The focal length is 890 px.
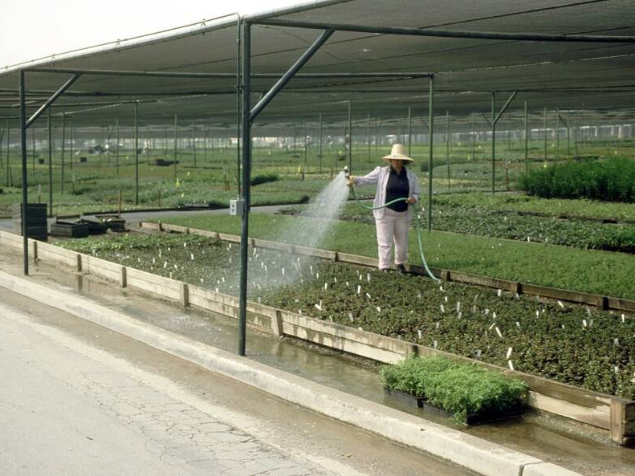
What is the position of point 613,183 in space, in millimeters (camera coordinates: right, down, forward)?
(7661, -1412, 22937)

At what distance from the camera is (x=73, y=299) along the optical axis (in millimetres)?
11980

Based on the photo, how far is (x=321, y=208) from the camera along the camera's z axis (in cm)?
2406

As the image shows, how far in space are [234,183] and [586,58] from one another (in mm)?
22590

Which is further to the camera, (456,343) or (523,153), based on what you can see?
(523,153)

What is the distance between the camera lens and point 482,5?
27.3 feet

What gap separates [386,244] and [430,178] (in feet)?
15.9

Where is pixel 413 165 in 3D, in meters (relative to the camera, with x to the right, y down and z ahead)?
(4.99, -3.78, 46.45)

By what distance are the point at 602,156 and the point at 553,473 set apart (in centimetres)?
4148

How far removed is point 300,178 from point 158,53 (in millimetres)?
25883

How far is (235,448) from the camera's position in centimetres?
632

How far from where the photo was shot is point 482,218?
64.1 feet

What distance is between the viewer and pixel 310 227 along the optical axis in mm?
19456

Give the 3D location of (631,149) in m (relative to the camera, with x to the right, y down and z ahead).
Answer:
(18.03, -5.07, 50.94)

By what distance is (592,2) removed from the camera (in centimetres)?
815

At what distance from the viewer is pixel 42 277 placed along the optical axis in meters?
14.2

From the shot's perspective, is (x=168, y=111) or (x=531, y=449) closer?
(x=531, y=449)

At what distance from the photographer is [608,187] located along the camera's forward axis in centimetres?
2302

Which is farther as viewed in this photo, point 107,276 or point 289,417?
point 107,276

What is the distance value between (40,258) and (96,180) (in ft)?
71.8

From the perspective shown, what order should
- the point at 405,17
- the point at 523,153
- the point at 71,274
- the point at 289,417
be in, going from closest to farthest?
1. the point at 289,417
2. the point at 405,17
3. the point at 71,274
4. the point at 523,153

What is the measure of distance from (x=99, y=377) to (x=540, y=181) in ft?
63.0

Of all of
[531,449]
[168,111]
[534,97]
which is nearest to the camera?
[531,449]
